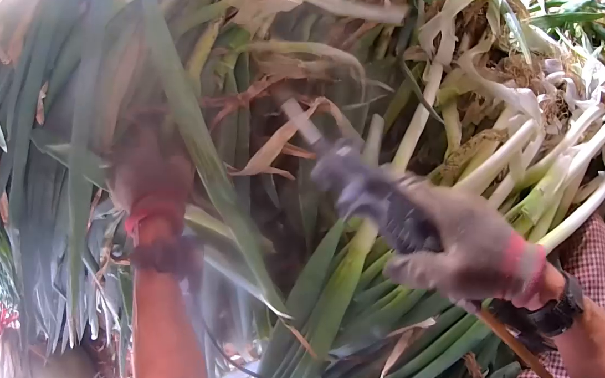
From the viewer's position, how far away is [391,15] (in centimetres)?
55.2

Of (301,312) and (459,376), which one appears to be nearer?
(459,376)

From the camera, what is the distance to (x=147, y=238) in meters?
0.317

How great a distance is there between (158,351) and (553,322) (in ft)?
1.133

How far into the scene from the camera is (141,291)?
0.958 ft

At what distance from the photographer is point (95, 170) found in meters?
0.392

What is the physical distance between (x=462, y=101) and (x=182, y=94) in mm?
509

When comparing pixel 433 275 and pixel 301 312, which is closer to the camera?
pixel 433 275

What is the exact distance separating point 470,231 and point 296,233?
14.16 inches

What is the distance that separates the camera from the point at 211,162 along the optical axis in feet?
1.326

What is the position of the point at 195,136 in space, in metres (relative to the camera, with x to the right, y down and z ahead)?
(-0.129, -0.065, 0.397)

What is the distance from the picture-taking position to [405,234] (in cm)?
27.7

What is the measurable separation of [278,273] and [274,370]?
17.3 cm

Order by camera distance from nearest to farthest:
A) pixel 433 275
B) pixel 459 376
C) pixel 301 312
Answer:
pixel 433 275
pixel 459 376
pixel 301 312

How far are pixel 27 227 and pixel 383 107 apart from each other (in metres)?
0.584

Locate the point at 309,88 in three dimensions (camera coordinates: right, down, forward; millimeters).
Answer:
(12, -167, 545)

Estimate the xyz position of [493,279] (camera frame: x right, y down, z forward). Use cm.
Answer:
(14.6, 6.5, 22.2)

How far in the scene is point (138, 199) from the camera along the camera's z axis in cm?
33.6

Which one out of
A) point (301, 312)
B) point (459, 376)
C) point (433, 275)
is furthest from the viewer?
point (301, 312)

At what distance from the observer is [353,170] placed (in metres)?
0.306

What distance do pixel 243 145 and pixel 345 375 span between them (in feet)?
1.143

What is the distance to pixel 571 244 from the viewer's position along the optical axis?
1.319 feet
